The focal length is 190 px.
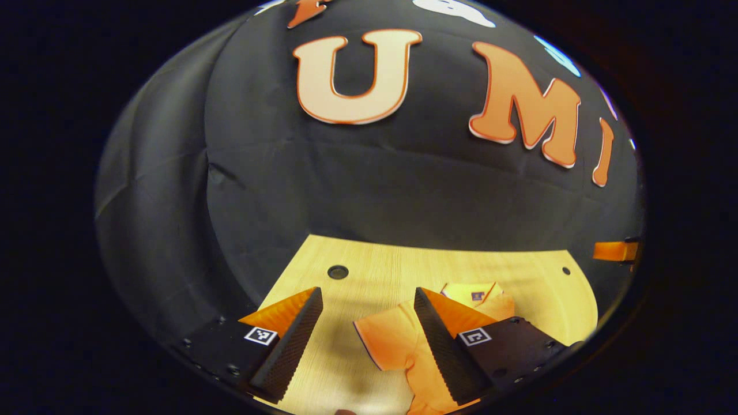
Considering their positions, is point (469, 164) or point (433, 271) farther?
point (433, 271)

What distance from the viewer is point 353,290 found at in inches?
15.98

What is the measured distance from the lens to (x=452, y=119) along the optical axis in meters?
0.317

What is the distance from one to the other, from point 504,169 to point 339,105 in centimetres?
41.9

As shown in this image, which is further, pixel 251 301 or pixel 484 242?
pixel 251 301

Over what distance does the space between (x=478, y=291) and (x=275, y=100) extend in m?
0.785

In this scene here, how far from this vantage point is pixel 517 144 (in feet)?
0.957

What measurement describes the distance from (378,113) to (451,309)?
1.352 feet

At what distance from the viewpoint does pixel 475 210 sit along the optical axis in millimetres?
423

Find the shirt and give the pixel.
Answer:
[424, 380]

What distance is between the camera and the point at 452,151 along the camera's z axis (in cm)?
35.9

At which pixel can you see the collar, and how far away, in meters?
(475,294), 0.364 meters

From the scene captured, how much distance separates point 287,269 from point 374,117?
1.603ft

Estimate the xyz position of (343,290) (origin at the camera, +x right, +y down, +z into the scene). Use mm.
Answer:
(-61, 215, 403)

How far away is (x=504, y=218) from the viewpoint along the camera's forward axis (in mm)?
417

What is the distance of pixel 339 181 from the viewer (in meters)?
0.478

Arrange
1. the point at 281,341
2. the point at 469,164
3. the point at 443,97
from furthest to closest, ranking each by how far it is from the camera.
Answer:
the point at 469,164 → the point at 443,97 → the point at 281,341

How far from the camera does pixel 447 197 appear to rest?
43.1 centimetres

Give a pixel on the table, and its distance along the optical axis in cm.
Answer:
(375, 265), 49.3 cm

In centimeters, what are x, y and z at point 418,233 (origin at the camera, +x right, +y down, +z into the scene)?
(14.5, 7.3, 52.7)
